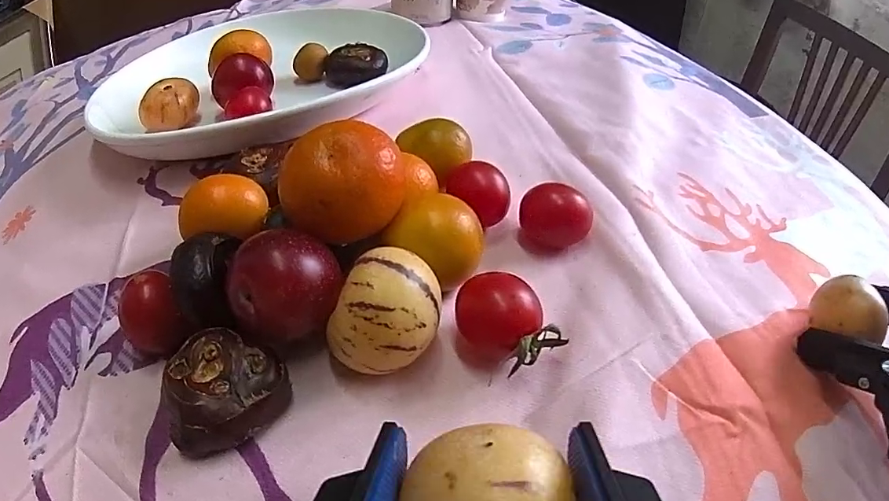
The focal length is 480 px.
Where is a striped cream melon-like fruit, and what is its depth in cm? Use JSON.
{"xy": [383, 309], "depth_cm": 13.6}
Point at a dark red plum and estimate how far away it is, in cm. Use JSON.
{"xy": [283, 285], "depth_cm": 13.8}
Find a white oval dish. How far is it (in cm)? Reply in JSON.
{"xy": [367, 94], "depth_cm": 23.7}
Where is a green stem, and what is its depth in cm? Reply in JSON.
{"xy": [535, 344], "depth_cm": 15.5}
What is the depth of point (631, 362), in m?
0.168
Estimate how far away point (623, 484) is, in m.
0.091
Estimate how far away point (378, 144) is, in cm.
15.4
